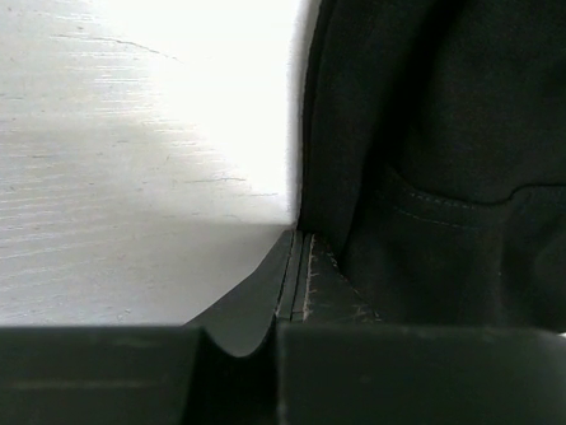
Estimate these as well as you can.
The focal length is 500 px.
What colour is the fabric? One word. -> Black
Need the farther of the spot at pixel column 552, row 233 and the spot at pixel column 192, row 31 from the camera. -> The spot at pixel column 552, row 233.
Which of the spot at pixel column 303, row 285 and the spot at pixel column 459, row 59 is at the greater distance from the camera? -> The spot at pixel column 459, row 59.
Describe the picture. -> A close-up from a gripper camera shows dark fabric with visible stitching lying on a pale, grained surface, with the dark gripper along the bottom edge.
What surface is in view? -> It is a pale, whitish surface with a wood-like grain and small cracks.
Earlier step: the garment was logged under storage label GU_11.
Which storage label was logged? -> GU_11
